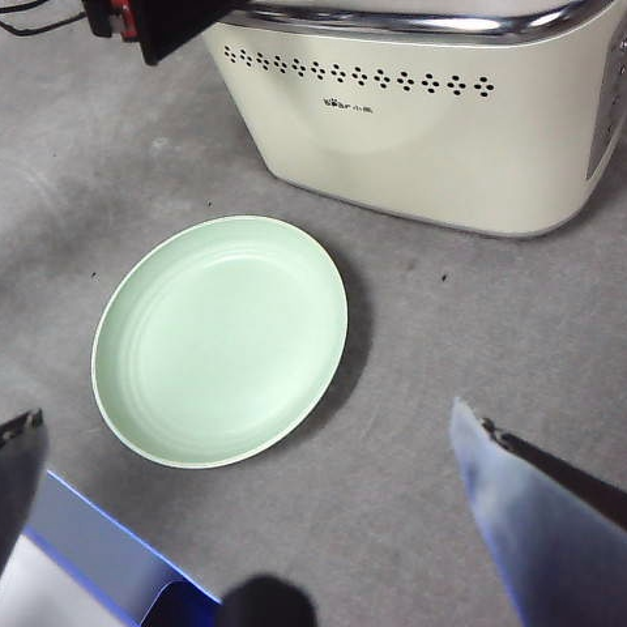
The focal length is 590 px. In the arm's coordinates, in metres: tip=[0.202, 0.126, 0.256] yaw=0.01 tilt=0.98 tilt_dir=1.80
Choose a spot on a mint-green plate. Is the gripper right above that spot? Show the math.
Mint-green plate: at (221, 340)
Spot straight below the gripper: (384, 586)
Offset right in the image: about -0.101 m
Offset up in the image: about 0.170 m
Image right, in the arm's axes = (cos(yaw), sin(yaw)) = (cos(0.01), sin(0.01)) = (1.000, 0.010)
Image up, in the arm's axes = (-sin(yaw), cos(yaw)) = (-0.010, 1.000)
Move = offset right * image right + offset up * image up = -0.101 * (1.000, 0.010) + 0.170 * (-0.010, 1.000) = (-0.103, 0.169) m
New position = tip + move = (0.202, 0.126) + (-0.103, 0.169) = (0.099, 0.295) m
Length of the move = sqrt((-0.103)^2 + 0.169^2) = 0.198 m
Lined up (within 0.02 m)? 0.198 >= 0.02, so no
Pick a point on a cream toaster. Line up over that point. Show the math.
Cream toaster: at (429, 131)
Spot straight below the gripper: (384, 586)
Offset right in the image: about 0.063 m
Offset up in the image: about 0.215 m
Image right, in the arm's axes = (cos(yaw), sin(yaw)) = (cos(0.01), sin(0.01)) = (1.000, 0.010)
Image up, in the arm's axes = (-sin(yaw), cos(yaw)) = (-0.010, 1.000)
Move = offset right * image right + offset up * image up = 0.063 * (1.000, 0.010) + 0.215 * (-0.010, 1.000) = (0.061, 0.216) m
New position = tip + move = (0.202, 0.126) + (0.061, 0.216) = (0.263, 0.342) m
Length of the move = sqrt(0.061^2 + 0.216^2) = 0.224 m
Lined up before the move (within 0.02 m)? 0.224 >= 0.02, so no
